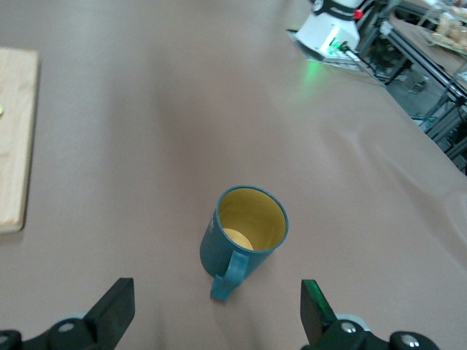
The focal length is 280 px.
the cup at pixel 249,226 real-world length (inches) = 4.7
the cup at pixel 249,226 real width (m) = 0.069
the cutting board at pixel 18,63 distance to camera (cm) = 44.1
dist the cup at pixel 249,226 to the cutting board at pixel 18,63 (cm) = 43.9
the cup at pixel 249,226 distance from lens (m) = 0.370
